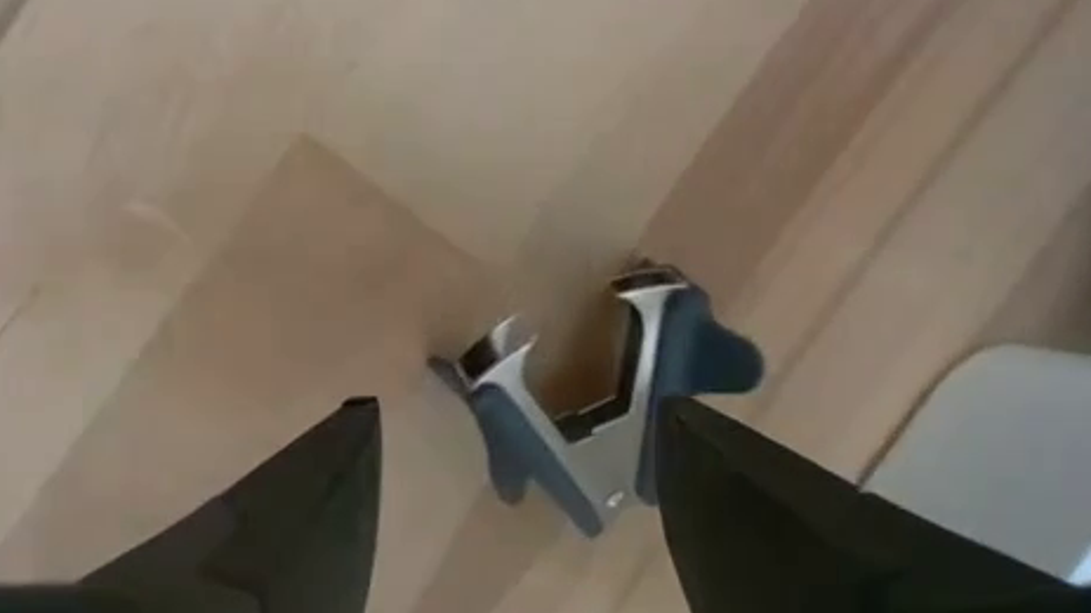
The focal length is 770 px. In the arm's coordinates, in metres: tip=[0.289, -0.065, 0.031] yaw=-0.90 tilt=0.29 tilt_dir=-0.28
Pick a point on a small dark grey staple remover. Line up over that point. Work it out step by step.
Small dark grey staple remover: pixel (590, 418)
Where the gripper would land: (464, 362)
Gap right in the image ≈ 0.025 m
Gap up in the image ≈ -0.012 m
Image right, in the arm's axes = (cos(yaw), sin(yaw)) = (cos(-0.90), sin(-0.90)) = (0.622, -0.783)
Image up, in the arm's axes = (-sin(yaw), cos(yaw)) = (0.783, 0.622)
Move = gap right × image right + gap up × image up = 0.025 × (0.622, -0.783) + (-0.012) × (0.783, 0.622) = (0.006, -0.027) m
Target = tip + move = (0.289, -0.065) + (0.006, -0.027) = (0.295, -0.092) m
Length of the move = √(0.006² + (-0.027)²) = 0.028 m
Already lined up (within 0.02 m)? 0.028 ≥ 0.02, so no
